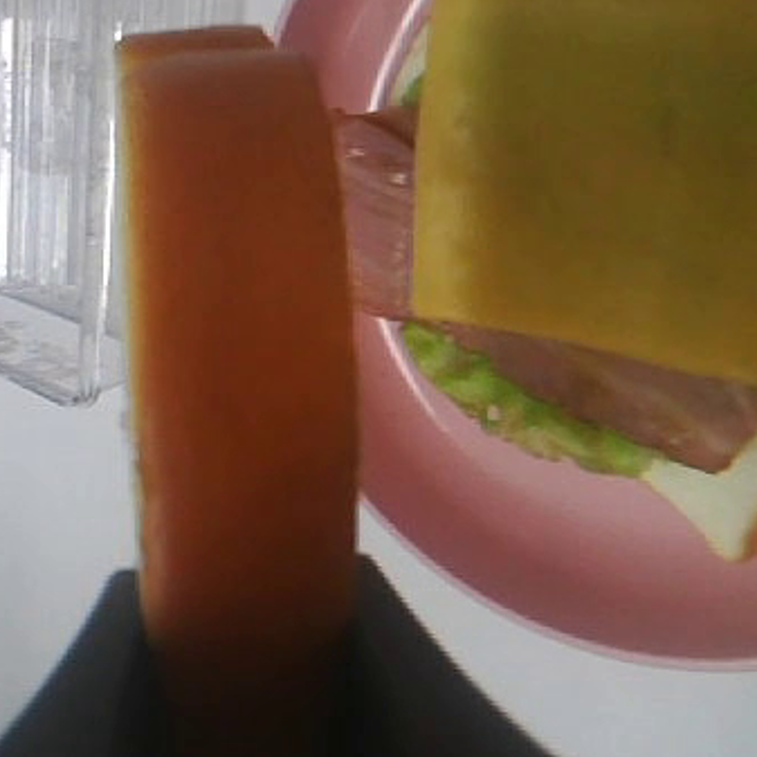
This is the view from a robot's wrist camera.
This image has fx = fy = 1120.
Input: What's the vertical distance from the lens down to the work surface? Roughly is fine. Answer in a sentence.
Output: It's 27 cm up.
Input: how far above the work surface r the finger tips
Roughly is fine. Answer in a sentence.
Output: The drop is 19 cm.
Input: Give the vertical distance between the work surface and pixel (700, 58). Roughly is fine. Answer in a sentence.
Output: It's 3 cm up.
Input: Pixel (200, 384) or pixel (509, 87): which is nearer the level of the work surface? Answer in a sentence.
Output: Pixel (509, 87) is lower.
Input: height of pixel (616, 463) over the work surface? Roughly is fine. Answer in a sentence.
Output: Its height is 3 cm.
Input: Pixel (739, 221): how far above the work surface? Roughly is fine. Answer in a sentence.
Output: It's 4 cm up.
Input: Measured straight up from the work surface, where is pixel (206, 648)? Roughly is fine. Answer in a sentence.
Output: It's 21 cm up.
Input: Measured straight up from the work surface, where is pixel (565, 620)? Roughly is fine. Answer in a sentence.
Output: Its height is 3 cm.
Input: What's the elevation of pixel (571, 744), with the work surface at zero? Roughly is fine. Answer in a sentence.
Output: It's 0 cm up.
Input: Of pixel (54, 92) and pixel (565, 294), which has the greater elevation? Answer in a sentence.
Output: Pixel (565, 294) is higher.
